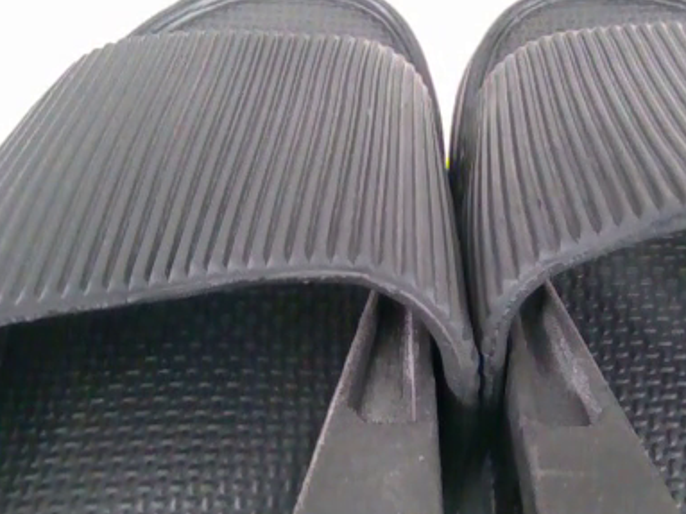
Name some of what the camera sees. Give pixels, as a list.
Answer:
- black slippers (380, 187)

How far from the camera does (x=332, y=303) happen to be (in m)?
0.110

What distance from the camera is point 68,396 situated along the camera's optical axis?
0.341 feet

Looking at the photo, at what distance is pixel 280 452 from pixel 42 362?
44mm

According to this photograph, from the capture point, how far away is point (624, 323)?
0.343 ft

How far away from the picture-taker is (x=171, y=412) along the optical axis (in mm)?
105

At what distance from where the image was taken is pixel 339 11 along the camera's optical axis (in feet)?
0.422

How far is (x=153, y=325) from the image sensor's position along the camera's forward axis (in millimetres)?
117

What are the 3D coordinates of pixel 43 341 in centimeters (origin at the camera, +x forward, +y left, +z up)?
(11.0, 5.2, -1.5)

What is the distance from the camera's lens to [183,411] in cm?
10.5

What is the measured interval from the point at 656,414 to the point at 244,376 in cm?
7.4

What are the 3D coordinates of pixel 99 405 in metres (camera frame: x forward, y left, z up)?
(0.104, 0.041, -0.025)

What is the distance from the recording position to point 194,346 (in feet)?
0.374

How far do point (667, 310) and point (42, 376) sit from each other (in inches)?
4.48
